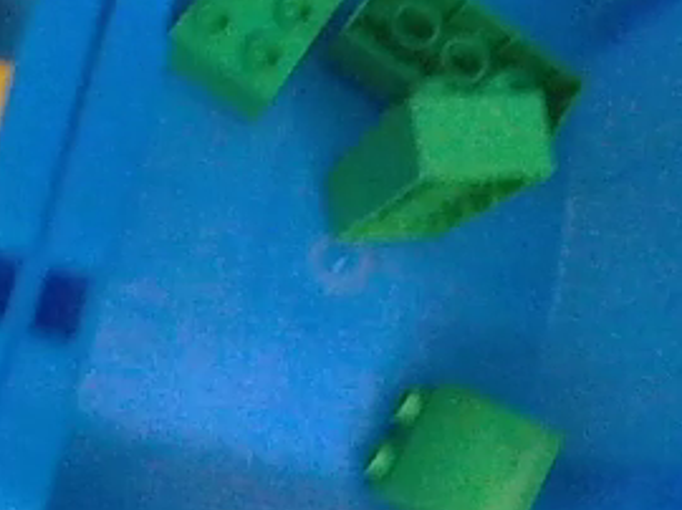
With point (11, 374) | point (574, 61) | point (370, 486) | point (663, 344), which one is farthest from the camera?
point (574, 61)

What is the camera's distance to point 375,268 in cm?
27.7

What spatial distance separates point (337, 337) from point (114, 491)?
0.071 metres

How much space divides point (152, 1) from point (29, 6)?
0.394 ft

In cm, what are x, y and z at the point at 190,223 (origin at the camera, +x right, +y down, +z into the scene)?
(-4.0, -0.8, 26.2)

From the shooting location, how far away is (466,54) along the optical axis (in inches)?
10.97

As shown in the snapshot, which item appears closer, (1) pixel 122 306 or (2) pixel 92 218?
(2) pixel 92 218

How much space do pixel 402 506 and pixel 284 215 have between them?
8.2cm

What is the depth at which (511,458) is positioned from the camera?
246 millimetres

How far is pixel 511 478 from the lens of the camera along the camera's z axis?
0.801 feet

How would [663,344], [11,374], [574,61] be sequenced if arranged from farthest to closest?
[574,61], [663,344], [11,374]

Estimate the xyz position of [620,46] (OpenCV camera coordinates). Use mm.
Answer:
(79, -60, 295)

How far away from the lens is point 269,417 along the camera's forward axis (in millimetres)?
259

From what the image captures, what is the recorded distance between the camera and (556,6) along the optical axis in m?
0.310

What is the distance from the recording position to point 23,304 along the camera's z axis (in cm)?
14.1

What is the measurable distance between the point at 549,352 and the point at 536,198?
4.5 cm

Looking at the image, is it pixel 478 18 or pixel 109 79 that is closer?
pixel 109 79

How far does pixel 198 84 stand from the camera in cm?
26.7

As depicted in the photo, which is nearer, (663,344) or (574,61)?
(663,344)

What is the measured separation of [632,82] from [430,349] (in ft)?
0.300

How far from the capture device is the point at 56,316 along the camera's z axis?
5.59 inches

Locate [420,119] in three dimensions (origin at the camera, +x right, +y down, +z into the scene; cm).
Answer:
(1.7, -2.9, 21.9)

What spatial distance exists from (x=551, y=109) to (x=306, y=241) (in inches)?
3.03
